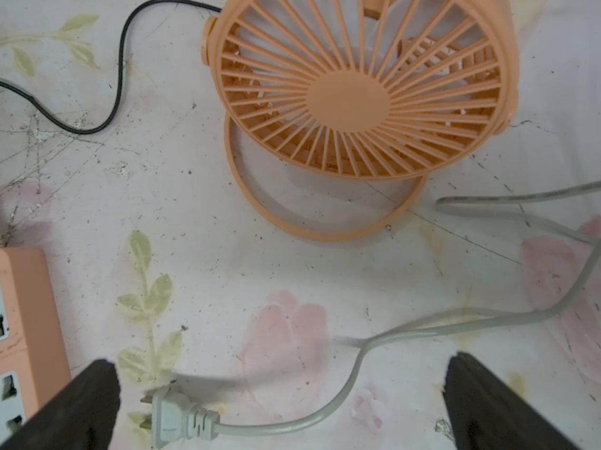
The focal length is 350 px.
Prompt: If the image were flipped horizontally, which would be further left, the orange fan or the white two-pin plug?
[A] the orange fan
[B] the white two-pin plug
Response: [A] the orange fan

Prompt: From the camera's view, would pushing the orange fan on its right side make it slide toward the white two-pin plug?
[A] yes
[B] no
Response: [A] yes

Prompt: If a torch held at the camera lights two identical objects, which ends up lit more strongly, the white two-pin plug or the orange fan?
[A] the orange fan
[B] the white two-pin plug
Response: [A] the orange fan

Prompt: Suppose the wrist-camera picture is spun 180 degrees. Of the orange fan or the white two-pin plug, which ends up closer to the image's top?
[A] the orange fan
[B] the white two-pin plug
Response: [B] the white two-pin plug

